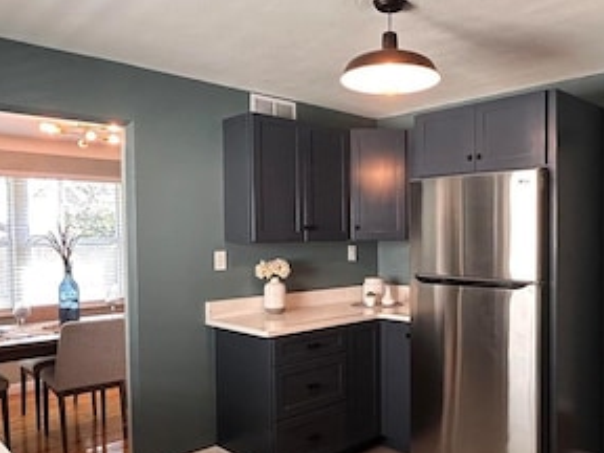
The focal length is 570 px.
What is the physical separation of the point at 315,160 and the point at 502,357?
172 cm

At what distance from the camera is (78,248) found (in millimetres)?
5887

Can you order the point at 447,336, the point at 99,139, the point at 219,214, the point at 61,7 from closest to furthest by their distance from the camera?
the point at 61,7, the point at 447,336, the point at 219,214, the point at 99,139

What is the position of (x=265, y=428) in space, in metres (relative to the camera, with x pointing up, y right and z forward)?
(-1.09, -0.17, 3.11)

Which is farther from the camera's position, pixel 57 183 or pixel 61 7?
pixel 57 183

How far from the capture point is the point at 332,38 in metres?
2.70

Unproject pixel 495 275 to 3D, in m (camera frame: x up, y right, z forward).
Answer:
(-0.25, 1.00, 2.77)

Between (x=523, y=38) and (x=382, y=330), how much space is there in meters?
1.92

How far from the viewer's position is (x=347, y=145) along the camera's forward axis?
3869mm

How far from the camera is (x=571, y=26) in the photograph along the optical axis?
2.37m

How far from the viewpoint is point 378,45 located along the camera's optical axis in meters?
2.79

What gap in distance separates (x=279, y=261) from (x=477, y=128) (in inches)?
60.8

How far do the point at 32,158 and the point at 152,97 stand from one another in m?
2.73

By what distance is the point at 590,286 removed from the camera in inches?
111

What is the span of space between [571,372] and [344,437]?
4.59 feet

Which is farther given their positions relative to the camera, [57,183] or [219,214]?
[57,183]

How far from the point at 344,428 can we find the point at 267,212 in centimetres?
137

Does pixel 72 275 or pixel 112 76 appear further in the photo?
pixel 72 275

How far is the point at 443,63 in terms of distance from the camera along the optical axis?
3.00 metres

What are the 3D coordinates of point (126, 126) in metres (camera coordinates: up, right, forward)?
(0.53, -0.90, 3.32)

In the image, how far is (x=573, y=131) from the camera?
2726mm

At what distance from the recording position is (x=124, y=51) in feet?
10.1

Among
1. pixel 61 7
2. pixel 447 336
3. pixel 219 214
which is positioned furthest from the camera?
pixel 219 214
